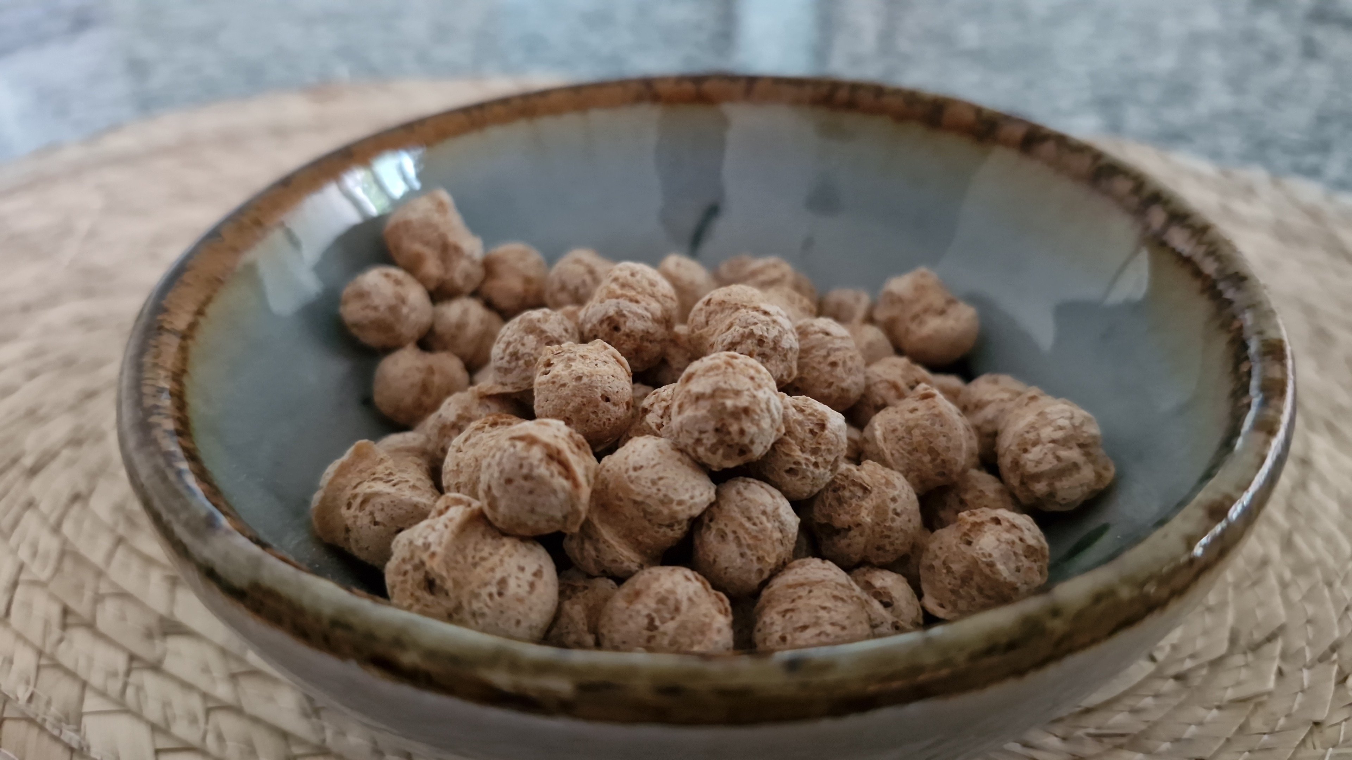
Operator: Real size comparison: the puffed cereal ball at 473,574 versus the pile of cereal. Which is bigger? Reply in plain English.
Robot: The pile of cereal, in real size.
Operator: How far does the camera sit from the puffed cereal ball at 473,574 (centimeters)? Reply in plain English.
Robot: Approximately 16.5 cm.
